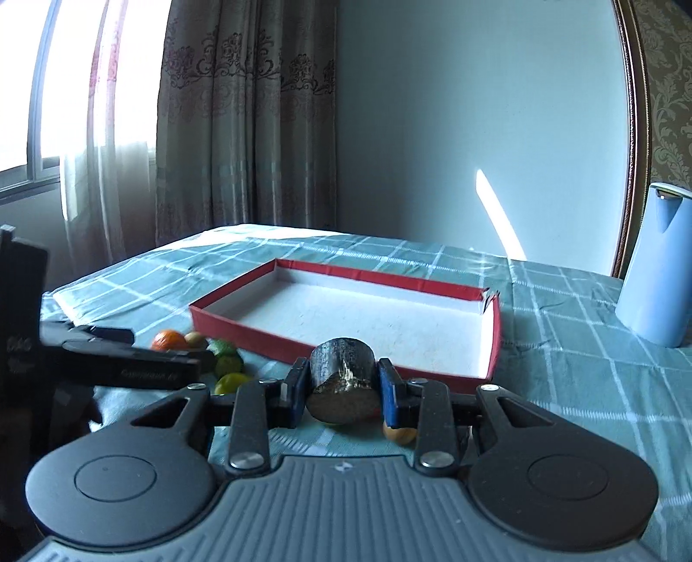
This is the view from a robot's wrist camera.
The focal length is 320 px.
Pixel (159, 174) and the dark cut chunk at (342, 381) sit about 101.7 cm from each other.
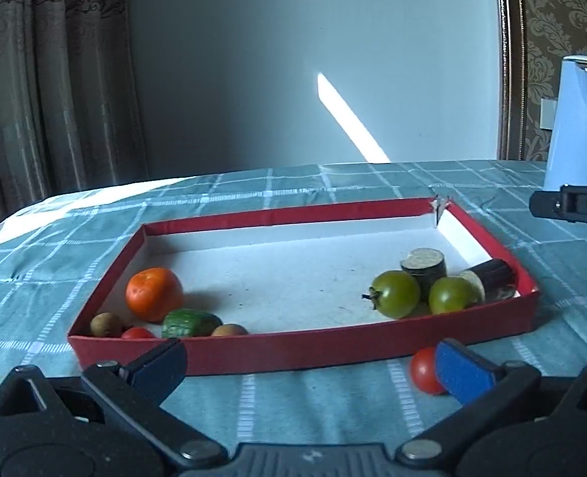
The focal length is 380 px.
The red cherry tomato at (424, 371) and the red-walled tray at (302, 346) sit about 6.9 cm from each other.
